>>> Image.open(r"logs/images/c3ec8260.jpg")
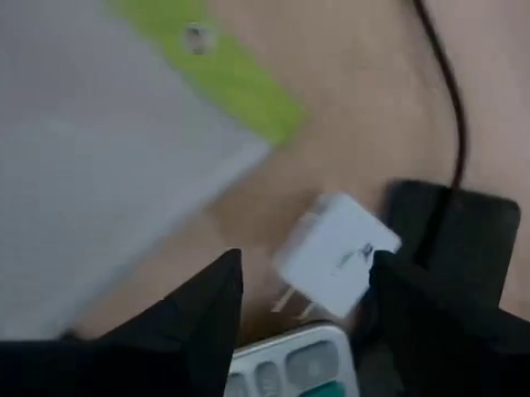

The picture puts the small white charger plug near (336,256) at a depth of 150 millimeters.
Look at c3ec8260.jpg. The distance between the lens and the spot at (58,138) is 149 millimeters.
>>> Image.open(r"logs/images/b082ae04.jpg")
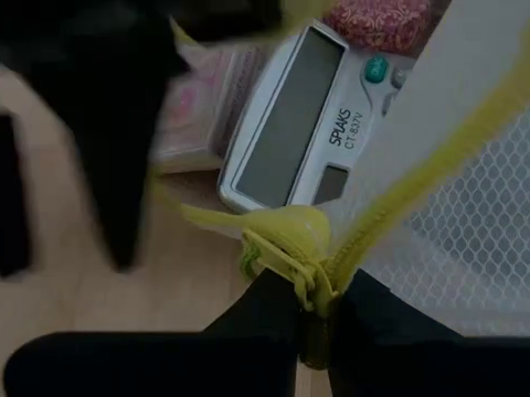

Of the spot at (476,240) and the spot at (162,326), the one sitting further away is the spot at (162,326).
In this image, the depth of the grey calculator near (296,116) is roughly 204 millimeters.
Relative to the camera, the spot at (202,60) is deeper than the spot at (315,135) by 38 millimeters.
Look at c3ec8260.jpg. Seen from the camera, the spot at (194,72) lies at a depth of 154 millimeters.
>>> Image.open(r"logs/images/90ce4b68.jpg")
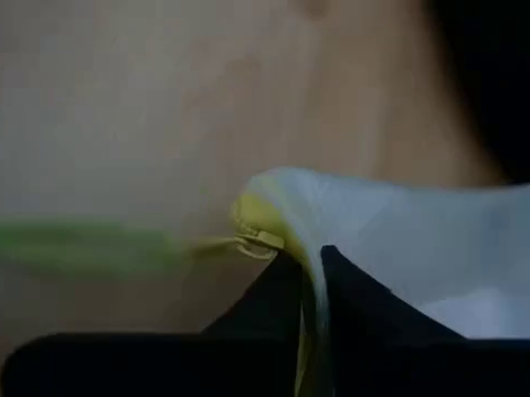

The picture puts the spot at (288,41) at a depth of 146 millimeters.
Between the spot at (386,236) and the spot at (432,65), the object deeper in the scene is the spot at (432,65).
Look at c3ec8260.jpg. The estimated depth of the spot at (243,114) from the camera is 159 millimeters.
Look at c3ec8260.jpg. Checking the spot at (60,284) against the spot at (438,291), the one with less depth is the spot at (438,291).
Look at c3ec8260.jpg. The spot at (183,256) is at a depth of 160 millimeters.
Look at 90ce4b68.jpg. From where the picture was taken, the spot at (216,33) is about 130 millimeters away.
